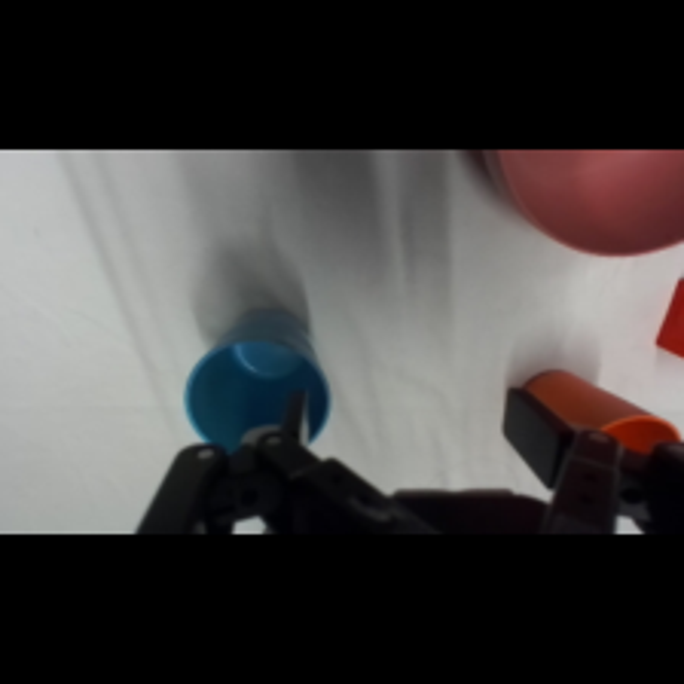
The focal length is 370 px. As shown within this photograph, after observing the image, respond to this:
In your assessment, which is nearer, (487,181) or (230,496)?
(230,496)

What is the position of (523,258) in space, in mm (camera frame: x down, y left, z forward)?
(-65, -131, 268)

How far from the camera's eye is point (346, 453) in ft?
1.053

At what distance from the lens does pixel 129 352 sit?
27.0cm

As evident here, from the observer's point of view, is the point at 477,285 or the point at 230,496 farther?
the point at 477,285

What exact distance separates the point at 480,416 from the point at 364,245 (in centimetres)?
17.9

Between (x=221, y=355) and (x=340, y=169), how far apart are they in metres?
0.148

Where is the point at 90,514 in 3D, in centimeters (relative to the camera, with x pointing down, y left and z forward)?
(14.8, 22.2, 32.4)

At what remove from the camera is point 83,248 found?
24.0 centimetres

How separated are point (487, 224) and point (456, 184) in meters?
0.035

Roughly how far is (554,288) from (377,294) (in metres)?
0.135

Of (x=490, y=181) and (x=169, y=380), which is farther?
(x=169, y=380)

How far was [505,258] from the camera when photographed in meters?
0.267

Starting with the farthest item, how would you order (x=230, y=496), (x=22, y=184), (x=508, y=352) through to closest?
(x=508, y=352) > (x=22, y=184) > (x=230, y=496)

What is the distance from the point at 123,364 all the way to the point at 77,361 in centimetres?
3.1

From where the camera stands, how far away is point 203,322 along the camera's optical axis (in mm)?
265

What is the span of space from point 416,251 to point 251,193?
0.383 ft

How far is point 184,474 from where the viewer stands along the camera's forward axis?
9.3cm

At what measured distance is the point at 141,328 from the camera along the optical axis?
26.3 cm

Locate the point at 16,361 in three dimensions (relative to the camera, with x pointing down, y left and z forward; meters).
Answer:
(0.011, 0.235, 0.265)

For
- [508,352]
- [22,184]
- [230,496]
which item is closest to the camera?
[230,496]

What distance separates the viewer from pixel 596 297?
285 mm

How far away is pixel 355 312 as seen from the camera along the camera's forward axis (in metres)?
0.273
